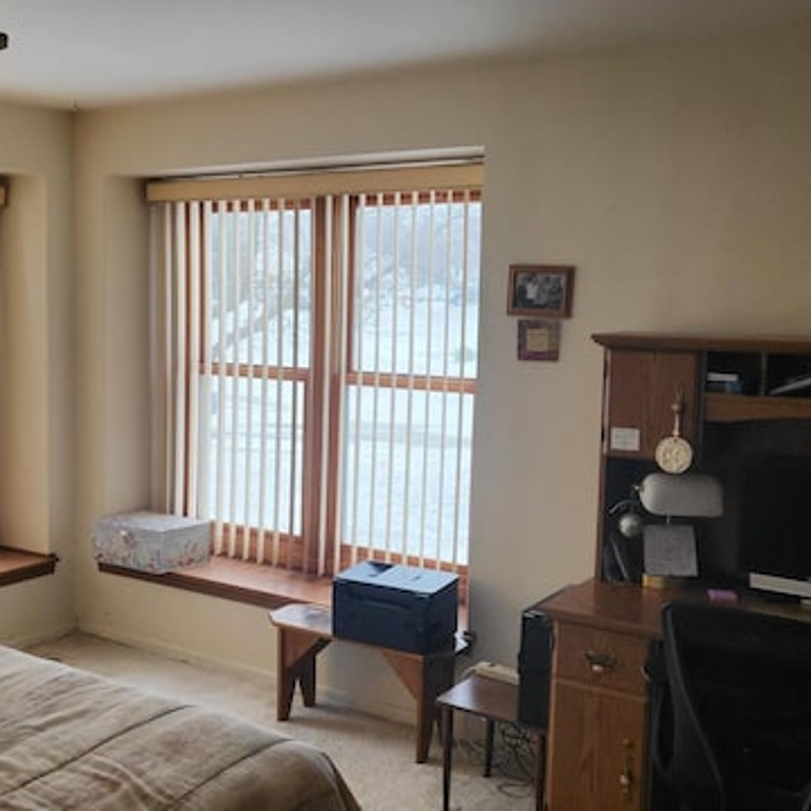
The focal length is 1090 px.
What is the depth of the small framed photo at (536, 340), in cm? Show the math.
Edges: (517, 340), (560, 340)
Actual size: about 15.0 cm
Size in the image = 560 - 517 = 43 px
Distance = focal length * actual size / size in the image = 1090 * 15.0 / 43 = 380.2 cm
